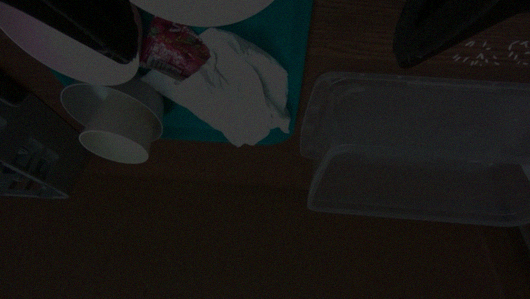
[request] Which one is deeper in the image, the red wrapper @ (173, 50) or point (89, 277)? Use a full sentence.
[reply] Comparing point (89, 277) with the red wrapper @ (173, 50), the object at greater depth is point (89, 277).
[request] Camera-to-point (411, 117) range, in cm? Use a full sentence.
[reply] The depth of point (411, 117) is 28.5 centimeters.
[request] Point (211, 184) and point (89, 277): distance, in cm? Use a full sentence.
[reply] The distance from point (211, 184) to point (89, 277) is 29.6 centimeters.
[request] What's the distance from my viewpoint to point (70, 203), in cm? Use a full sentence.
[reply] Looking through the camera, point (70, 203) is about 60.0 centimeters away.
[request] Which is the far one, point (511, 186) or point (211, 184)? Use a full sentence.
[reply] Out of point (511, 186) and point (211, 184), the one further from the camera is point (211, 184).
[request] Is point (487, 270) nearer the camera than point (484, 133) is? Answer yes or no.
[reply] No.
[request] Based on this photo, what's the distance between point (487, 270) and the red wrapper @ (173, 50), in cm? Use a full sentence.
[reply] Measured in 3D, the distance from point (487, 270) to the red wrapper @ (173, 50) is 68.1 centimeters.
